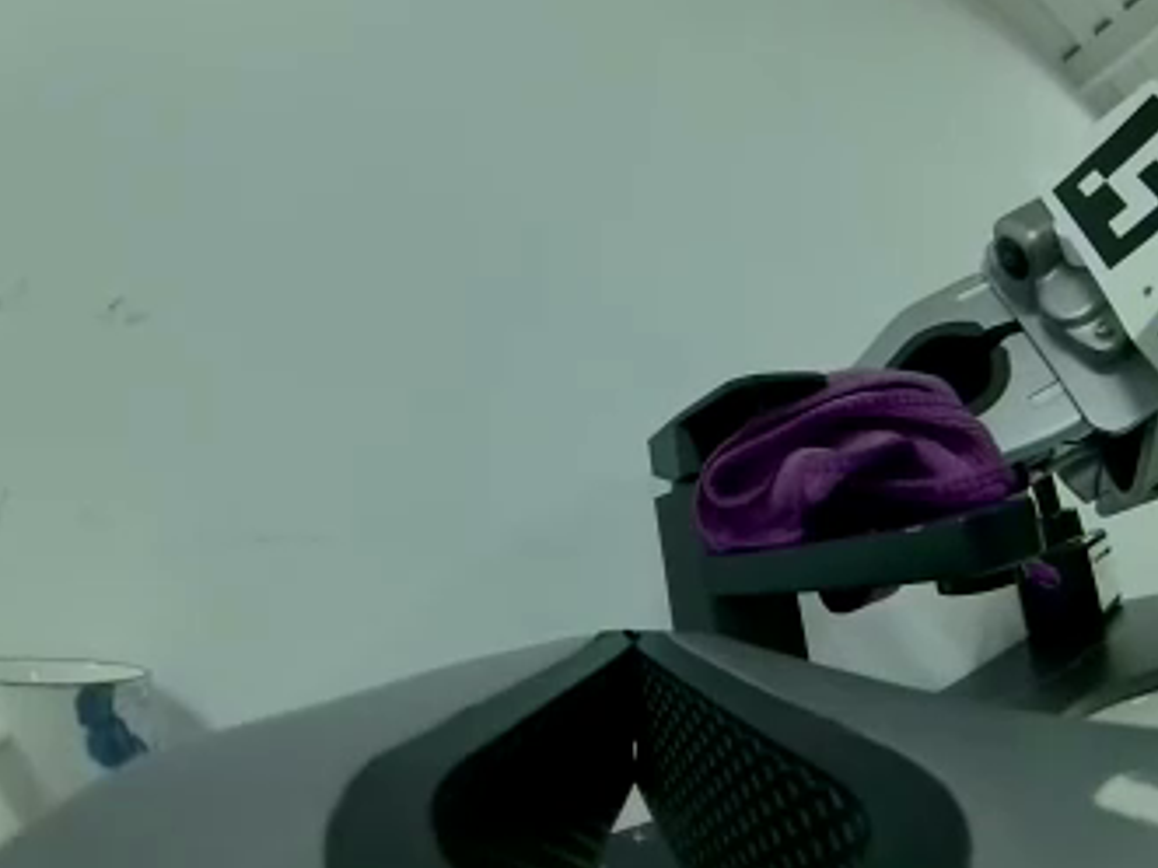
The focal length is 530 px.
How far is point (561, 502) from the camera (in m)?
0.25
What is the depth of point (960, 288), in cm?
20.7
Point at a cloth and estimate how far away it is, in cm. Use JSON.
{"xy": [841, 460], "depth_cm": 15.2}
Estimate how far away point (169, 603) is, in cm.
16.4
